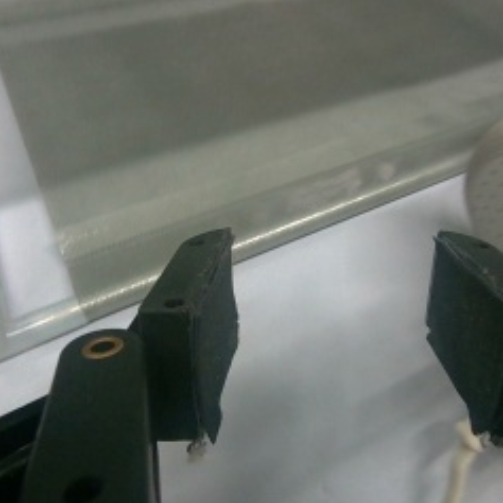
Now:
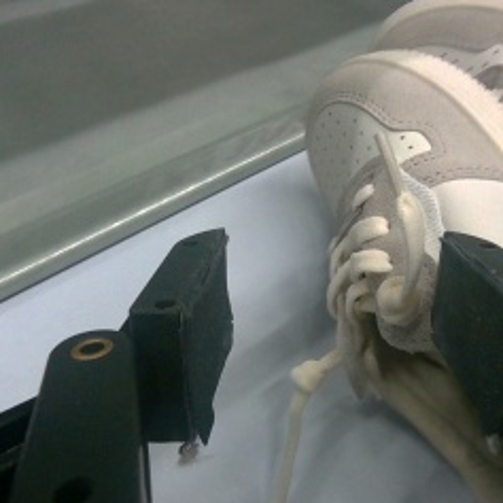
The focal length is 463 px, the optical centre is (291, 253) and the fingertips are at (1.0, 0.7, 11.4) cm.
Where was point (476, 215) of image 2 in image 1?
out of view
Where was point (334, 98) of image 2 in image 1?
out of view
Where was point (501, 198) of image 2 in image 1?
out of view
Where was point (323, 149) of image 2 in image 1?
[490, 196]
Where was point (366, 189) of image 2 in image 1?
out of view
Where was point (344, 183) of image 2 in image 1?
out of view
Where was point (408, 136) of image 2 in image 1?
out of view
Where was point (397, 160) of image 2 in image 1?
out of view
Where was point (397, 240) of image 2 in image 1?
out of view
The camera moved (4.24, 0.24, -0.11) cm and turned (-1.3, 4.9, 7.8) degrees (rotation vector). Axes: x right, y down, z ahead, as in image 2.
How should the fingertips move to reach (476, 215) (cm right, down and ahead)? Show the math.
In image 1: out of view, so can't triangulate
Estimated depth ≈ 11.7 cm
Right of the camera = (x − centre x) × depth ÷ focal length = (476 − 291) × 11.7 ÷ 463 = 4.7 cm
Down from the camera = (y − centre y) × depth ÷ focal length = (215 − 253) × 11.7 ÷ 463 = -1.0 cm
Offset = (right, down, depth) − fingertips = (4.7, -1.0, 11.7) − (1.0, 0.7, 11.4) = (3.7, -1.7, 0.3) cm
If I closed now, would that point be between the fingertips? maybe
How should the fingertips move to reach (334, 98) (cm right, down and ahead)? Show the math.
In image 1: out of view, so can't triangulate
Estimated depth ≈ 16.7 cm
Right of the camera = (x − centre x) × depth ÷ focal length = (334 − 291) × 16.7 ÷ 463 = 1.6 cm
Down from the camera = (y − centre y) × depth ÷ focal length = (98 − 253) × 16.7 ÷ 463 = -5.6 cm
Offset = (right, down, depth) − fingertips = (1.6, -5.6, 16.7) − (1.0, 0.7, 11.4) = (0.6, -6.3, 5.3) cm
If I closed now, would that point be between the fingertips? no
